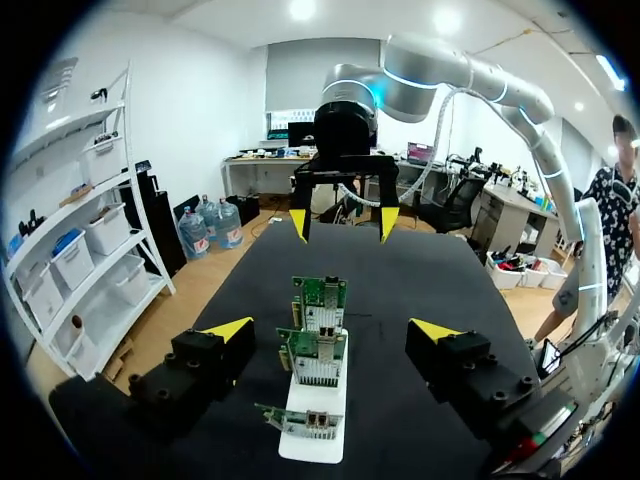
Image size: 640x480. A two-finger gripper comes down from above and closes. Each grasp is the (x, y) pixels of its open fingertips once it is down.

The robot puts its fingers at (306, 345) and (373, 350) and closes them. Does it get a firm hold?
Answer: No

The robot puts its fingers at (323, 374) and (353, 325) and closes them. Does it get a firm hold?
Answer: Yes

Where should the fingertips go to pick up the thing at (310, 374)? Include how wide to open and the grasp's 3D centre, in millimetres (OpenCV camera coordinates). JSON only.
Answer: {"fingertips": [[271, 343], [355, 343]], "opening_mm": 84, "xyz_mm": [-16, 98, 189]}

